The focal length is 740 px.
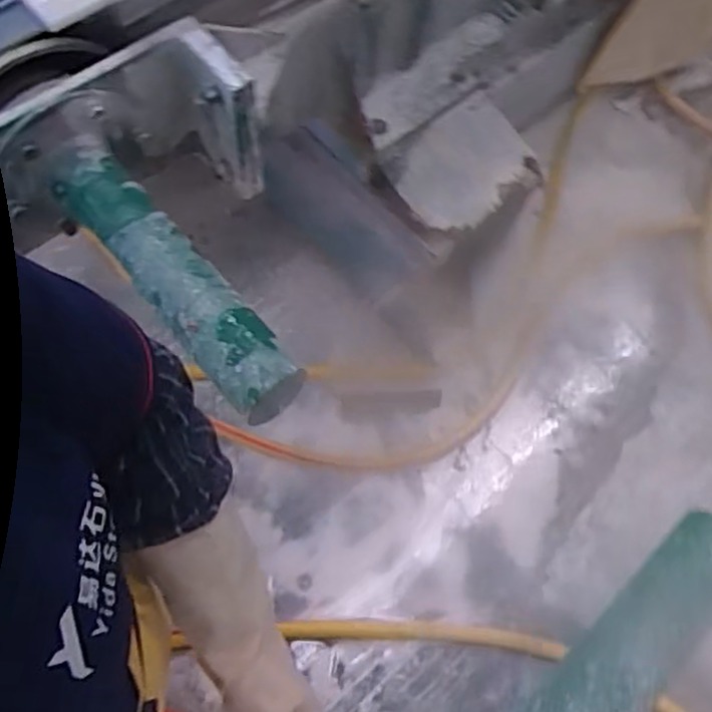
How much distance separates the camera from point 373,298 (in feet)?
4.765

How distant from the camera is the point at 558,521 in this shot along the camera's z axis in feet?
4.455

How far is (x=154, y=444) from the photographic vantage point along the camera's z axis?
0.440 meters

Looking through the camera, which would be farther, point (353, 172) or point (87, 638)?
point (353, 172)

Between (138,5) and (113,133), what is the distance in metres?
0.152

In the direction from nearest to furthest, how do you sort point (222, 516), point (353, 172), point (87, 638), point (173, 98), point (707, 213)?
1. point (87, 638)
2. point (222, 516)
3. point (173, 98)
4. point (353, 172)
5. point (707, 213)

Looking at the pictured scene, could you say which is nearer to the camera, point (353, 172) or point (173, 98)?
point (173, 98)

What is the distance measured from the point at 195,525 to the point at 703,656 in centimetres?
124.4

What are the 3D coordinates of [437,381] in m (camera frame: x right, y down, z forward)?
(0.166, 0.052, 1.496)

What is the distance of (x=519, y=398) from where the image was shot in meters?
1.502

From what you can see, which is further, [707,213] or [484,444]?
[707,213]

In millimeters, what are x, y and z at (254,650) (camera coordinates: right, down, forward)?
(-73, 211, 529)

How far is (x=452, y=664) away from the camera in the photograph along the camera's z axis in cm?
127.6

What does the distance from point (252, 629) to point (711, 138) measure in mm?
1737

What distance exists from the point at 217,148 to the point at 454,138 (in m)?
0.466

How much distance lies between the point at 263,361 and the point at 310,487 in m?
0.666

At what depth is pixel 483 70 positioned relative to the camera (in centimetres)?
149.4

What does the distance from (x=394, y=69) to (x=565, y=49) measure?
0.509m

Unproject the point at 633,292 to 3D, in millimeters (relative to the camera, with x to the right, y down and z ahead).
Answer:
(616, -141, 1639)

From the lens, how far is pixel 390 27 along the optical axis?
46.10 inches

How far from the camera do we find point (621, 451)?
4.738 feet

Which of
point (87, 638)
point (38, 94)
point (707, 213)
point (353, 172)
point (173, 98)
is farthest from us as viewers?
point (707, 213)

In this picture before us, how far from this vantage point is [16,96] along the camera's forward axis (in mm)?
822
